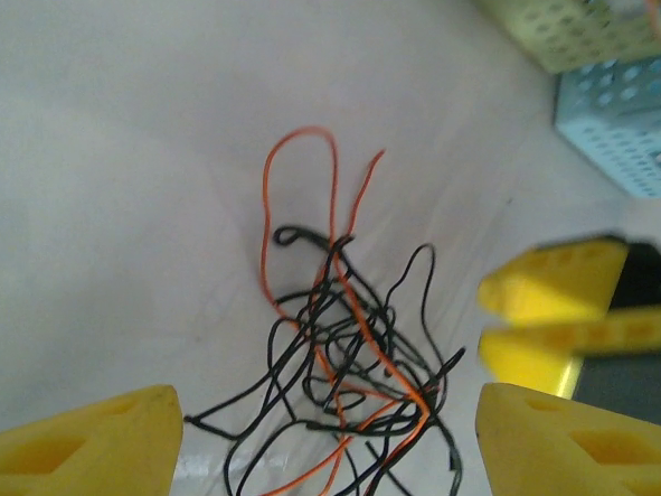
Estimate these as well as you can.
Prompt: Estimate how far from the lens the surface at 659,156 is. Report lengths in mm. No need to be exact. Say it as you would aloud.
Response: Three hundred forty-six millimetres.

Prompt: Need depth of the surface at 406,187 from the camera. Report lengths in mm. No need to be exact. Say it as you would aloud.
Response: Two hundred forty-six millimetres.

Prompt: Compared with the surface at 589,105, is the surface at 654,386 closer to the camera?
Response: Yes.

